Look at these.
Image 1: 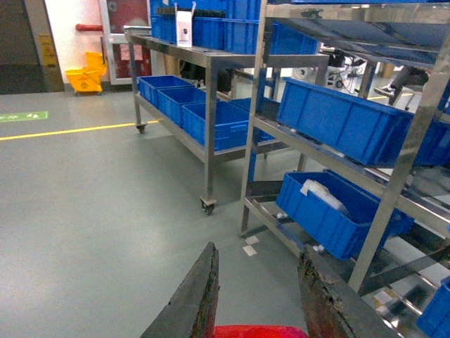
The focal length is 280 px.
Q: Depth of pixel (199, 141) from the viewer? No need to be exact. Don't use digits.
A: one hundred sixty-six centimetres
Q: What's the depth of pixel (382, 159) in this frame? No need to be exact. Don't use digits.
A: eighty-five centimetres
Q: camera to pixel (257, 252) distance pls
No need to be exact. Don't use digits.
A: one hundred forty-five centimetres
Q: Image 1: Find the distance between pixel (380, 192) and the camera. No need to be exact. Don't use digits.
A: seventy-five centimetres
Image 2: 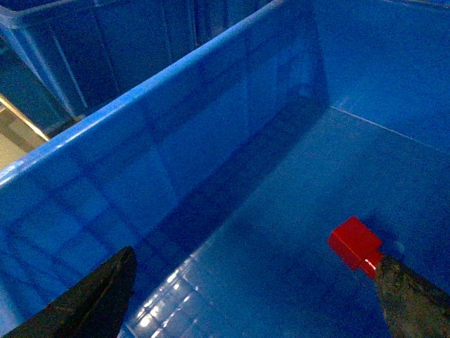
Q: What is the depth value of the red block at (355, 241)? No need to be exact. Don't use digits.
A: twenty-eight centimetres
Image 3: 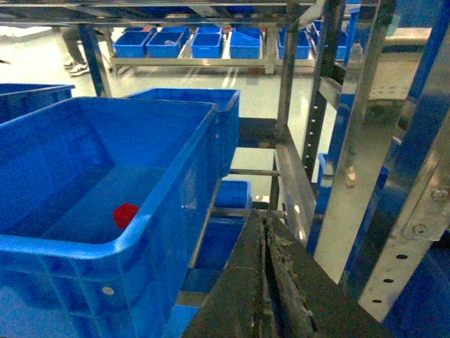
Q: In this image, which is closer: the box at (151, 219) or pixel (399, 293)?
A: the box at (151, 219)
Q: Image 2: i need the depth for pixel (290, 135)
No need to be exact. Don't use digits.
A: forty centimetres
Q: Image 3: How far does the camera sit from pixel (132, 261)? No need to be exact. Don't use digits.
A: twenty-two centimetres
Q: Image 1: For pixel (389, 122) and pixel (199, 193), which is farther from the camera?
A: pixel (199, 193)
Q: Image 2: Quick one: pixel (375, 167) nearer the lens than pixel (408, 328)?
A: no
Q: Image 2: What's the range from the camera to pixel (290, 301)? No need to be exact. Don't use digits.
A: twenty-eight centimetres
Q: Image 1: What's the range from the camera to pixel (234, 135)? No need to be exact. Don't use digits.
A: one hundred fifty-seven centimetres
